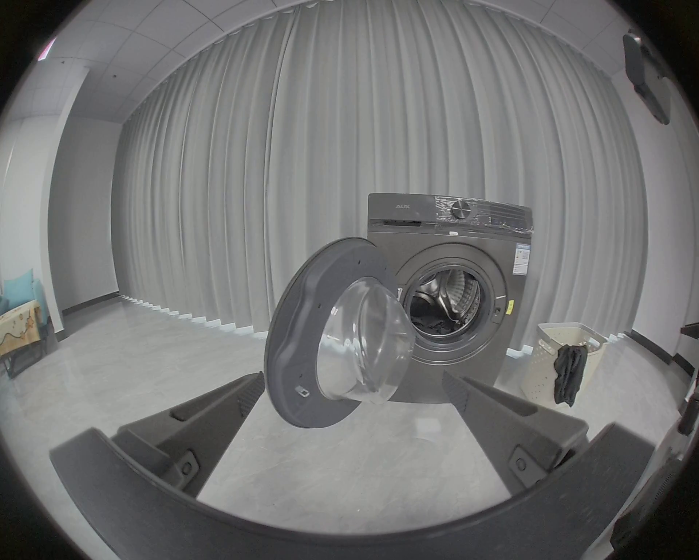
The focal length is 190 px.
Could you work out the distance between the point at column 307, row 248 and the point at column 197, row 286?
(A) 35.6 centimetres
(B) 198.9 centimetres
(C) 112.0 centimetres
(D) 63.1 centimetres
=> C
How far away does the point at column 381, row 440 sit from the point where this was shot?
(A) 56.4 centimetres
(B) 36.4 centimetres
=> A
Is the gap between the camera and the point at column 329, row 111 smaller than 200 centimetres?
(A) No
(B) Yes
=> B
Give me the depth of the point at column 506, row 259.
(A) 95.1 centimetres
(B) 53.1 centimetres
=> B
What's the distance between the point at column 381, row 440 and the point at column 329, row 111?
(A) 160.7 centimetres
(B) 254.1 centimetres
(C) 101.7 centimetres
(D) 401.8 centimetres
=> A
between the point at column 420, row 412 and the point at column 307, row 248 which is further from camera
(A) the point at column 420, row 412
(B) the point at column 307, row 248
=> B
